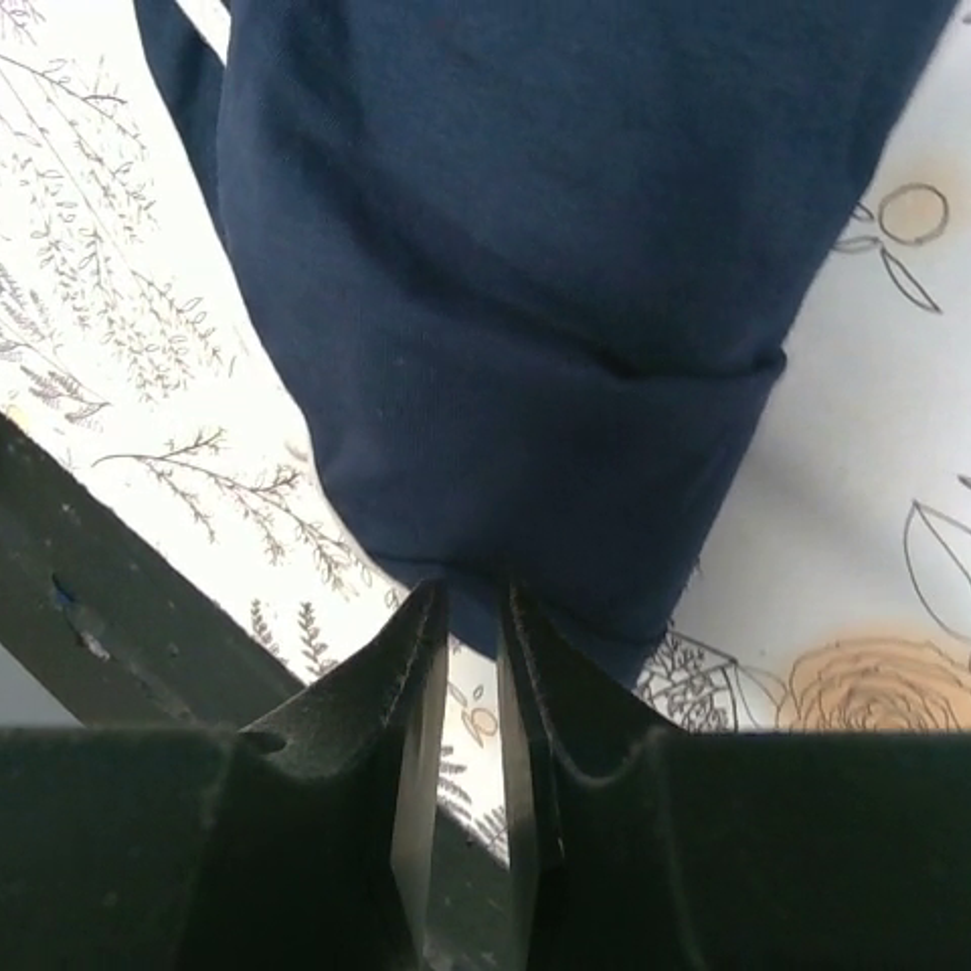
<question>need to line the fingers up with the navy cloth seen at x=528, y=233, which way, left or right? Tell me briefly.</question>
<answer>right</answer>
<question>Looking down the gripper's axis, how far ahead of the tips is the navy cloth seen at x=528, y=233 (centimeters)? Tell me briefly.</question>
<answer>Close to 4.2 centimeters.</answer>
